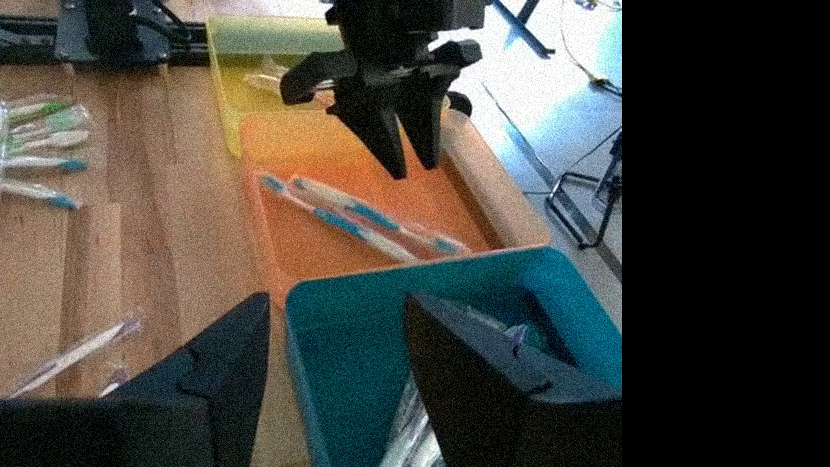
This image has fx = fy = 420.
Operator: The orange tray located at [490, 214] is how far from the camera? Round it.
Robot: 44 centimeters
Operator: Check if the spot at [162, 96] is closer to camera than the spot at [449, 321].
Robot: no
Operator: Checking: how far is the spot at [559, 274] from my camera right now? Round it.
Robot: 37 centimeters
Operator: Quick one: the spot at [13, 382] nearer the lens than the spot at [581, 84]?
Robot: yes
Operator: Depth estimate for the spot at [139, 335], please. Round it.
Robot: 32 centimeters
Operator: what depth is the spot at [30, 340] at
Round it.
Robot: 30 centimeters
